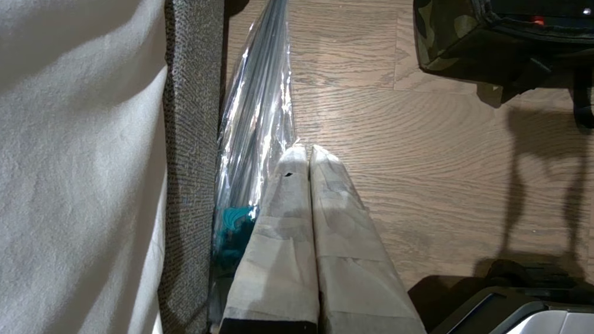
**Question:** In terms of distance from the camera, does the spot at (7, 116) exceed the spot at (562, 3)? Answer in JSON.
**Answer:** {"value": false}

**Question:** In terms of distance from the camera, does the spot at (172, 284) exceed the spot at (327, 53)? Answer in JSON.
**Answer:** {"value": false}

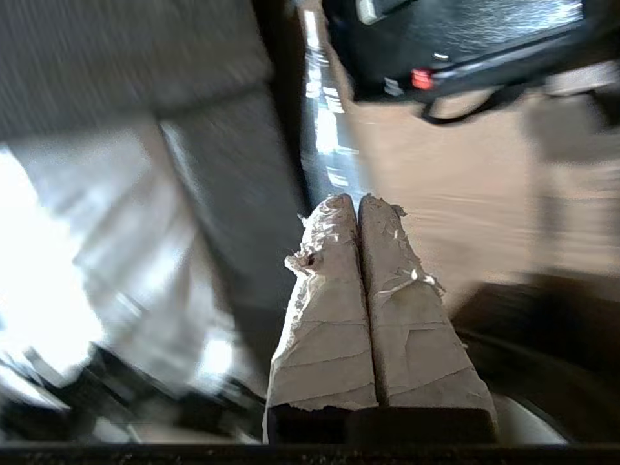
**Question:** In terms of distance from the camera, does the spot at (560, 294) exceed the spot at (603, 102)? Answer in JSON.
**Answer:** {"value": true}

**Question:** In terms of distance from the camera, does the spot at (154, 354) exceed the spot at (538, 249)? Answer in JSON.
**Answer:** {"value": true}

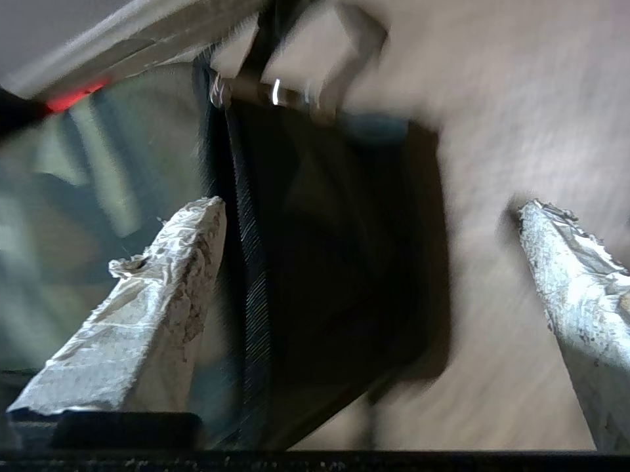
**Question:** In terms of distance from the camera, does the spot at (446, 128) exceed the spot at (74, 217)? Answer in JSON.
**Answer:** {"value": true}

**Question:** In terms of distance from the camera, does the spot at (421, 212) exceed the spot at (267, 231)? Answer in JSON.
**Answer:** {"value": true}

